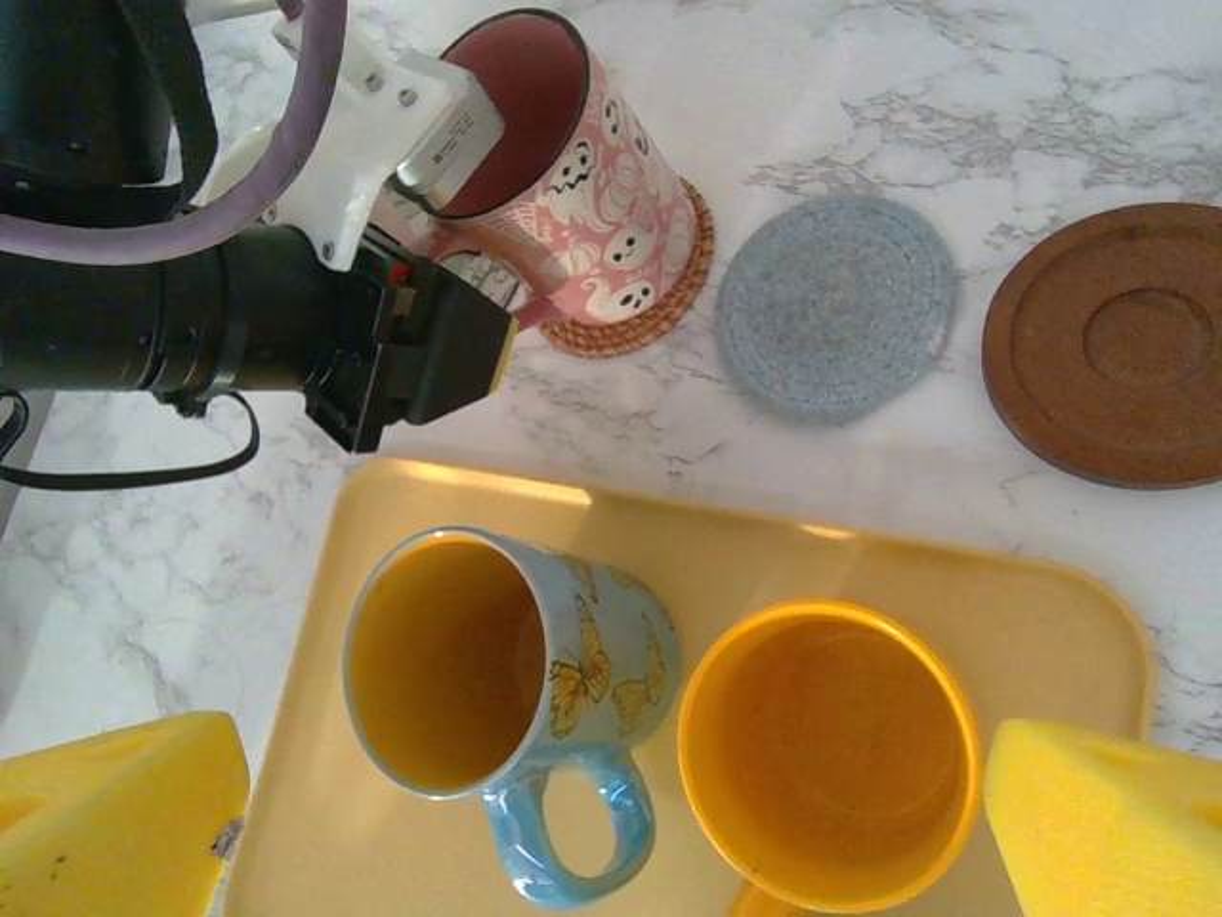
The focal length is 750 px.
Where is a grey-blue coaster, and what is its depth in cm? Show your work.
Position in the image: (837, 306)
Opposite edges: (715, 310), (953, 310)
Size in the image = 953 - 715 = 238 px
Physical size ≈ 10.4 cm
Distance from the camera = focal length * physical size / size in the image = 750 * 10.4 / 238 = 32.8 cm
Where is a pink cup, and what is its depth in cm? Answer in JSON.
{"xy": [592, 191], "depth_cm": 29.2}
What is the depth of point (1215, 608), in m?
0.253
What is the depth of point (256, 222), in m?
0.247
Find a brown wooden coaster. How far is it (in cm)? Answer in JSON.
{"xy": [1114, 344], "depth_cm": 27.9}
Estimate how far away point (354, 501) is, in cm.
42.4
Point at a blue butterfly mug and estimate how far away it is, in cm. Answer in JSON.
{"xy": [506, 679], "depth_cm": 33.7}
